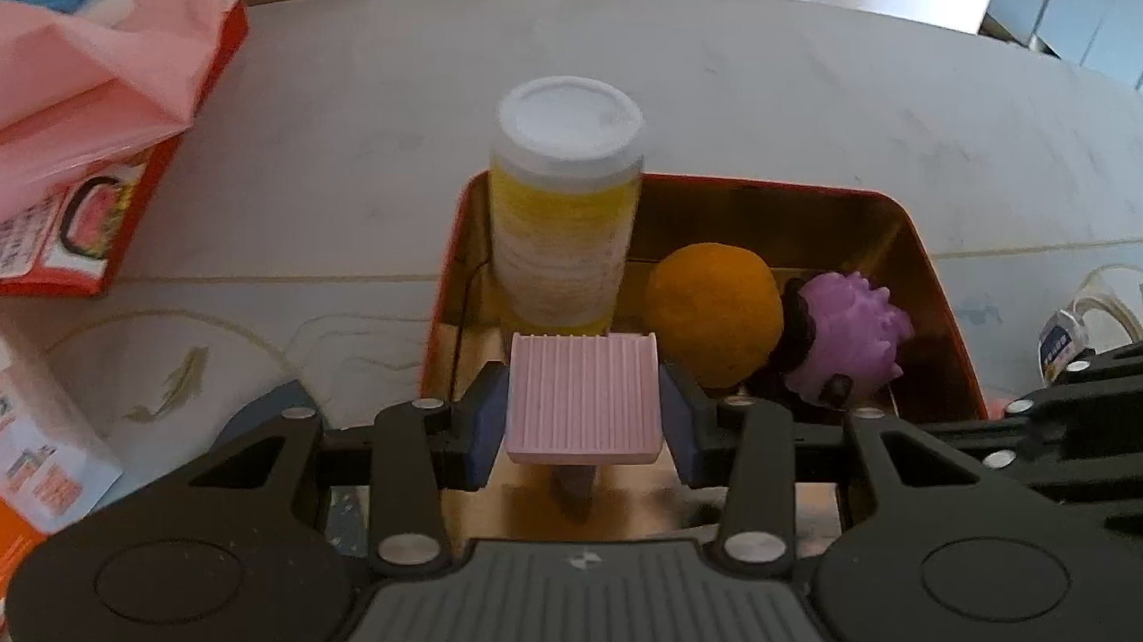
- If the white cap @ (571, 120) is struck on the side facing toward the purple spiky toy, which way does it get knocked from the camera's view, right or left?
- Left
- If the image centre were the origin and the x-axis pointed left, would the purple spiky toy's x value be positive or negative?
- Negative
